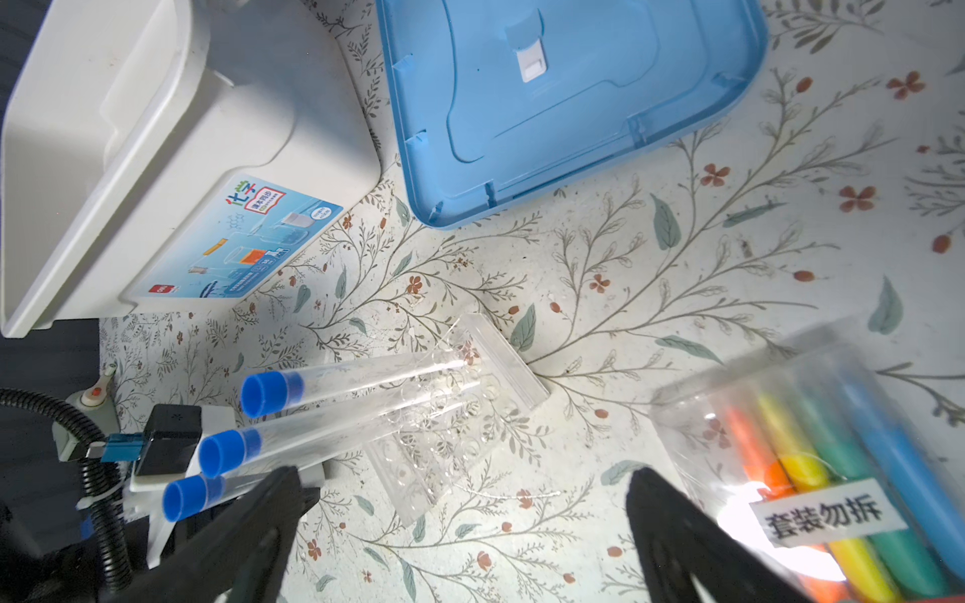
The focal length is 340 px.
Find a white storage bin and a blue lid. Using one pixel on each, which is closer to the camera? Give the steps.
White storage bin: pixel (189, 152), depth ~ 20.4 cm
Blue lid: pixel (273, 390), depth ~ 13.0 cm
Depths: 13.0 < 20.4
Closer to the camera: blue lid
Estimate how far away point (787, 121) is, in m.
0.19
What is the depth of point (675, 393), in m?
0.20
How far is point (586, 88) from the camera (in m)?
0.24
